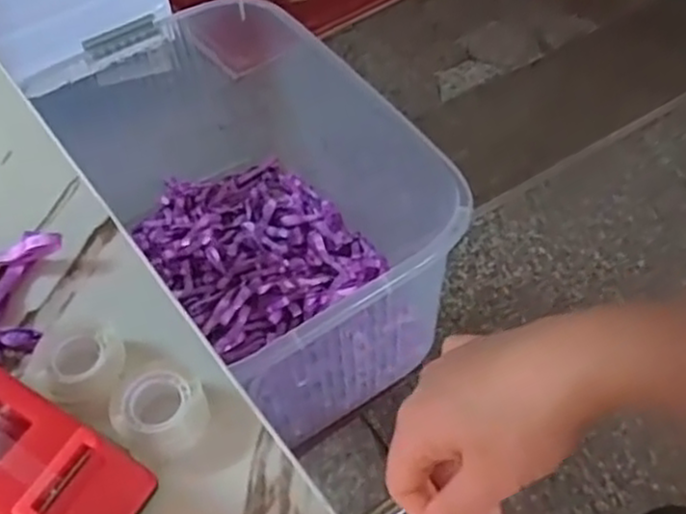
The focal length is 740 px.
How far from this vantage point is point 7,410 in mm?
340

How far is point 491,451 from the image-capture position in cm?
28.4

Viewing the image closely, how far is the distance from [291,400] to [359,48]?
49.64 inches

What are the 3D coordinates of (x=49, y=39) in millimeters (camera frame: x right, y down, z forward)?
(-626, -464, 1572)

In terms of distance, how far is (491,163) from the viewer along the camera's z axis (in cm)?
156.7

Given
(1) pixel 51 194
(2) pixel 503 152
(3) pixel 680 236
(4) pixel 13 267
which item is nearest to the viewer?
(4) pixel 13 267

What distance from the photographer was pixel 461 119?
165.8 cm

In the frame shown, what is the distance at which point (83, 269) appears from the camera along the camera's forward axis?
0.466 m

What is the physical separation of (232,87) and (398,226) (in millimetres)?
822

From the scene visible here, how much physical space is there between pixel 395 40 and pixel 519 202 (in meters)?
0.610

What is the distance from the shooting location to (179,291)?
888 millimetres

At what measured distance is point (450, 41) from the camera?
1.867 meters

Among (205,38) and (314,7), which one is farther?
(314,7)

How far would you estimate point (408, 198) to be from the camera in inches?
41.32

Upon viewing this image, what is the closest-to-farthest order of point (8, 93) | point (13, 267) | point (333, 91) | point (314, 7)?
point (13, 267) → point (8, 93) → point (333, 91) → point (314, 7)

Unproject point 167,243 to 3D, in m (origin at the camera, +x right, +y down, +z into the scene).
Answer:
(-0.226, -0.018, 0.946)

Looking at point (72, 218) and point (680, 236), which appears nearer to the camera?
point (72, 218)

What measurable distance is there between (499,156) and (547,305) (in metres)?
0.393

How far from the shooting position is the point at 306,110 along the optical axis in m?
1.065

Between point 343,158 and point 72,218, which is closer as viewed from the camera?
point 72,218

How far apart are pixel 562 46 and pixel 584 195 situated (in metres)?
0.518

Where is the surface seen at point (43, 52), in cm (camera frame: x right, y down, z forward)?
(-64.1, -43.9, 157.7)

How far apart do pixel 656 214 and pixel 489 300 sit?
41.2 cm
